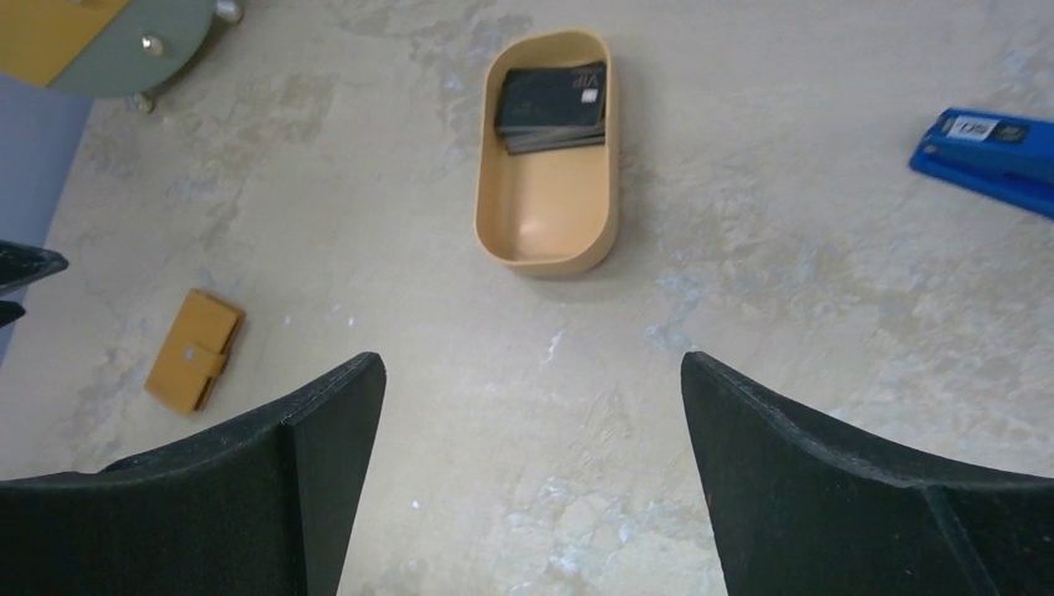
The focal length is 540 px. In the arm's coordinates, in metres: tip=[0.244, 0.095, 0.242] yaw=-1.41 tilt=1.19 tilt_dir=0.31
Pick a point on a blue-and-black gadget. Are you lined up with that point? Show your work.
Blue-and-black gadget: pixel (988, 155)
Where the gripper would land if lowered straight down: (656, 417)
Gap right in the picture ≈ 0.202 m
Gap up in the picture ≈ 0.139 m
Picture right, in the arm's axes = (cos(yaw), sin(yaw)) = (cos(-1.41), sin(-1.41)) = (0.160, -0.987)
Picture up, in the arm's axes = (-sin(yaw), cos(yaw)) = (0.987, 0.160)
Move = gap right · picture right + gap up · picture up = 0.202 · (0.160, -0.987) + 0.139 · (0.987, 0.160) = (0.170, -0.177) m
New position = tip + move = (0.244, 0.095) + (0.170, -0.177) = (0.414, -0.082) m
Length of the move = √(0.170² + (-0.177)²) = 0.245 m
Lined up (within 0.02 m)? 0.245 ≥ 0.02, so no
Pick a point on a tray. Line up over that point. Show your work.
Tray: pixel (547, 205)
Where the gripper would land if lowered straight down: (656, 417)
Gap right in the picture ≈ -0.074 m
Gap up in the picture ≈ 0.166 m
Picture right, in the arm's axes = (cos(yaw), sin(yaw)) = (cos(-1.41), sin(-1.41)) = (0.160, -0.987)
Picture up, in the arm's axes = (-sin(yaw), cos(yaw)) = (0.987, 0.160)
Move = gap right · picture right + gap up · picture up = -0.074 · (0.160, -0.987) + 0.166 · (0.987, 0.160) = (0.152, 0.100) m
New position = tip + move = (0.244, 0.095) + (0.152, 0.100) = (0.396, 0.195) m
Length of the move = √(0.152² + 0.100²) = 0.182 m
Lined up to begin with (within 0.02 m)? 0.182 ≥ 0.02, so no
